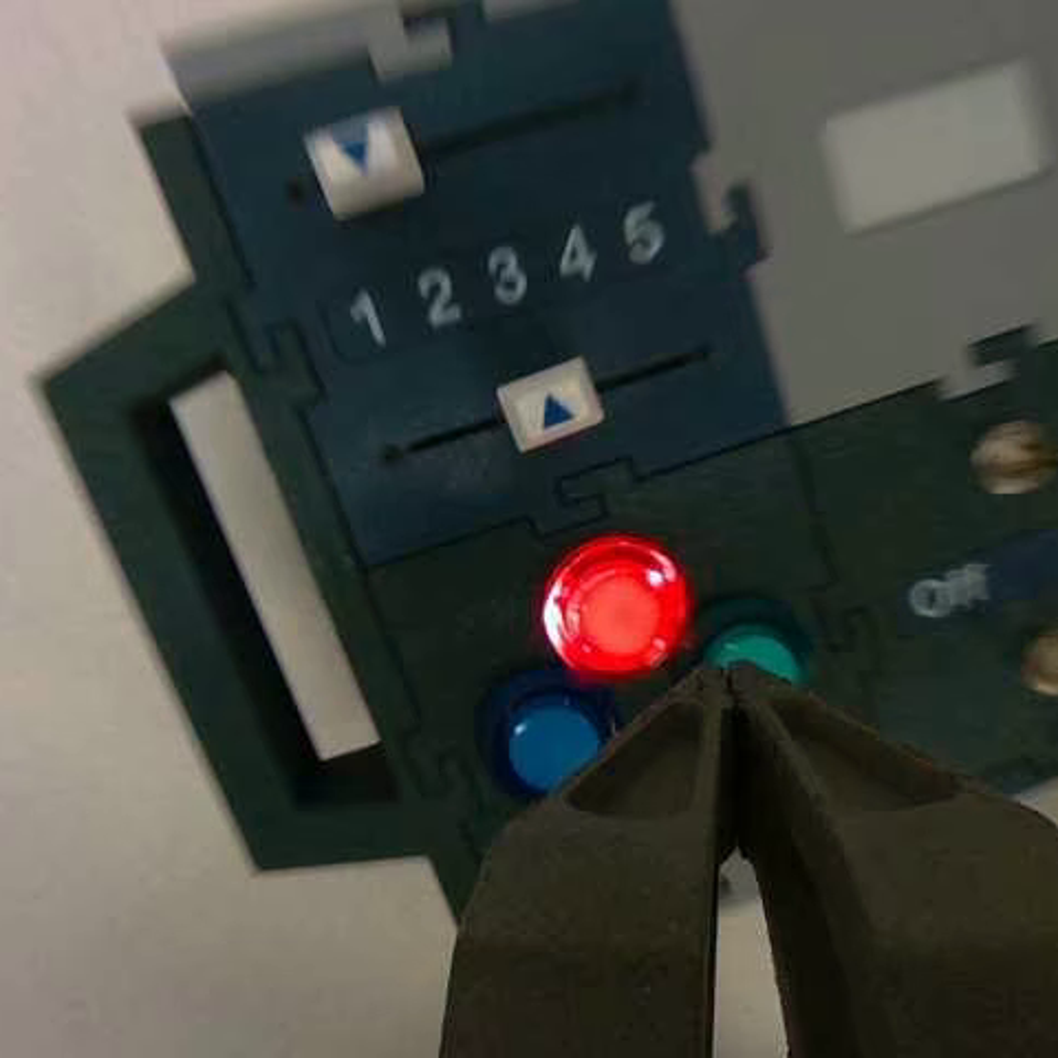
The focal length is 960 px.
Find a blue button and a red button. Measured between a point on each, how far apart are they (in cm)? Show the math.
Blue button: at (554, 739), depth ≈ 20.9 cm
Red button: at (618, 605), depth ≈ 20.7 cm
Difference in the image plane ≈ 3.3 cm
Depth difference = 20.9 - 20.7 = 0.2 cm
Total distance = sqrt(difference in the image plane^2 + depth difference^2) = sqrt(3.3^2 + 0.2^2) = 3.3 cm
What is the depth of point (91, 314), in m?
0.265
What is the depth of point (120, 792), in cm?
29.1
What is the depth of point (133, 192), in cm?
26.2
